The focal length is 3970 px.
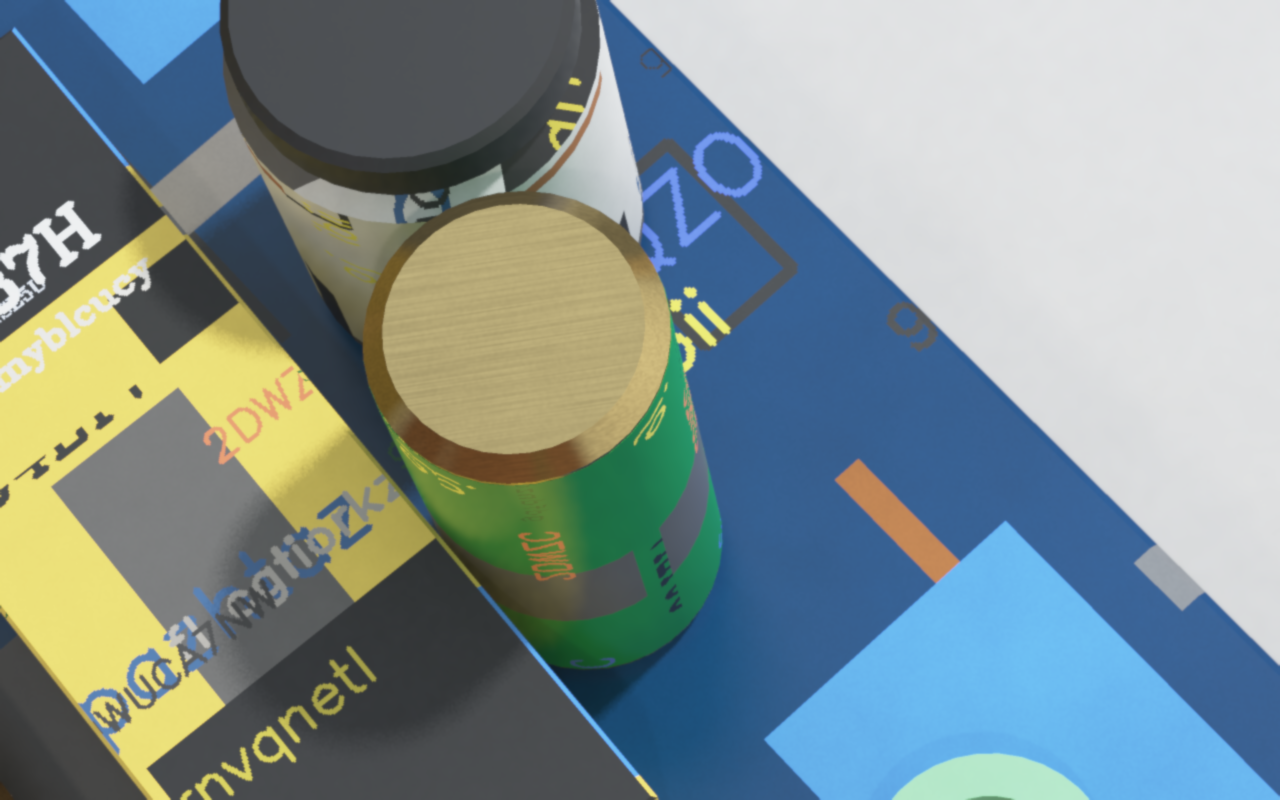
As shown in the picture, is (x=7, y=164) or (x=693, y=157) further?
(x=693, y=157)

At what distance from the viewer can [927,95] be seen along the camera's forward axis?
171.6 centimetres

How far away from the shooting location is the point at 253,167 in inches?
32.81

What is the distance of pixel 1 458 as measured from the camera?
73.7 cm

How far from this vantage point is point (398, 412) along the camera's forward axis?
2.207 feet

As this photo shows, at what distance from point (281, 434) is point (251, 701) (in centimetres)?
5.1

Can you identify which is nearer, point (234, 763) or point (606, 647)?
point (234, 763)

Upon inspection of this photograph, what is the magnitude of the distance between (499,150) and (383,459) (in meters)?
0.117

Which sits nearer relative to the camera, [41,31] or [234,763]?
[234,763]

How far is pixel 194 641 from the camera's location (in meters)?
0.723

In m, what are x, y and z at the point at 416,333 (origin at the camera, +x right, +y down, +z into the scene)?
(-0.038, -0.011, 0.675)

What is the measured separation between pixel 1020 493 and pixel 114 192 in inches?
7.50

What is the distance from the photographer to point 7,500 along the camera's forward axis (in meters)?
0.734

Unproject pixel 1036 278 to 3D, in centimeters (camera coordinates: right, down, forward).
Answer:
(16.8, -5.2, 168.5)

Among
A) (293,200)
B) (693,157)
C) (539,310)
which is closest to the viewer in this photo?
(539,310)

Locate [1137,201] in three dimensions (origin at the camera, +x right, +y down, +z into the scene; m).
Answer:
(0.212, -0.085, 1.692)

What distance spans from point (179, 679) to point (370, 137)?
105 millimetres

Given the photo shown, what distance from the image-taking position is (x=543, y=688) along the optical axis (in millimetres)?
714

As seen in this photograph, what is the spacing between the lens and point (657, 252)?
2.688 ft

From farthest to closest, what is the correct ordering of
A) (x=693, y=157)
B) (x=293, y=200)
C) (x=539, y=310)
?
(x=693, y=157) > (x=293, y=200) > (x=539, y=310)

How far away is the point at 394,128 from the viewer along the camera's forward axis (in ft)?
2.319

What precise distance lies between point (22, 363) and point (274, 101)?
76 mm

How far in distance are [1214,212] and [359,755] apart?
1028 millimetres
